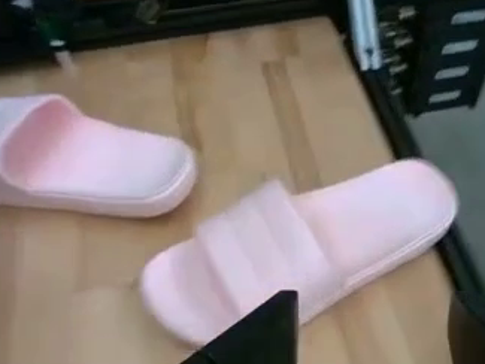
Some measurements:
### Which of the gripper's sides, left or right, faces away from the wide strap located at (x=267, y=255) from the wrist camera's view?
right

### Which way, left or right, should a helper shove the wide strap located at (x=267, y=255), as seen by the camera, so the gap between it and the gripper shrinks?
right

